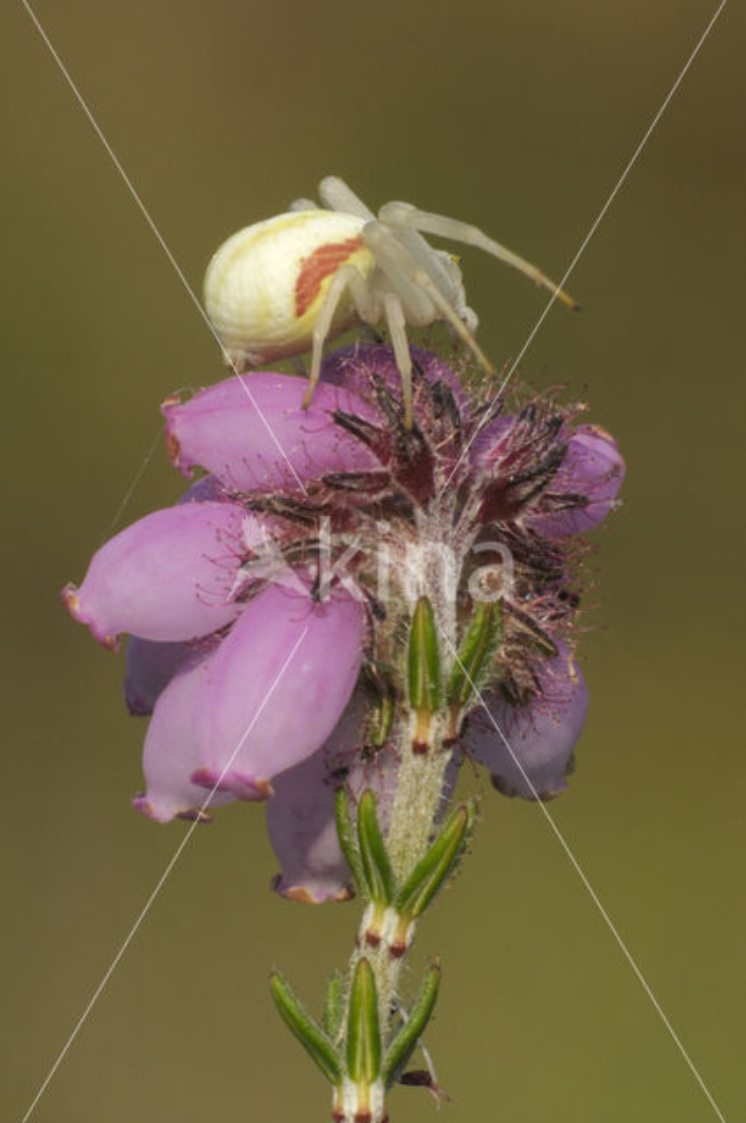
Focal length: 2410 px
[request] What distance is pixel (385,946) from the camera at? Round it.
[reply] 8 cm
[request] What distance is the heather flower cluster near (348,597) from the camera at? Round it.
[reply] 8 cm
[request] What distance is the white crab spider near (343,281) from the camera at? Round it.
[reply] 8 cm
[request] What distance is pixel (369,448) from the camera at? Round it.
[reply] 8 cm
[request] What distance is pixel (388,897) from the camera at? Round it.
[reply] 8 cm
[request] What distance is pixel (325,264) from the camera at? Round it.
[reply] 8 cm
